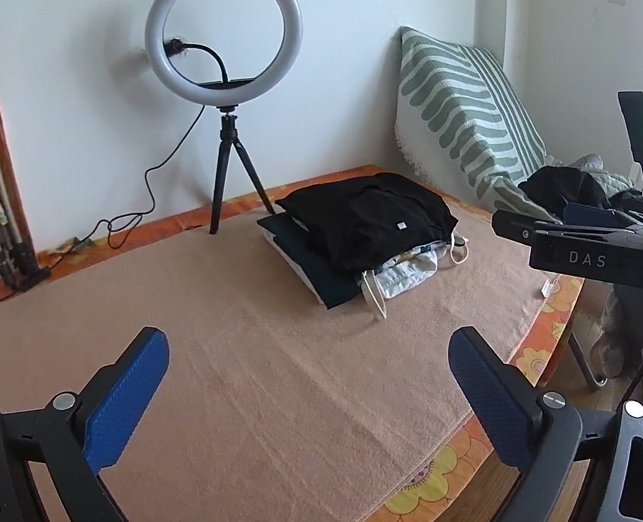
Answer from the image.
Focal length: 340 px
Where in the image can you see the peach towel? -> column 228, row 361
For this image, determine the depth of the surface at column 318, row 163. Answer in a sentence. -> It's roughly 80.9 cm from the lens.
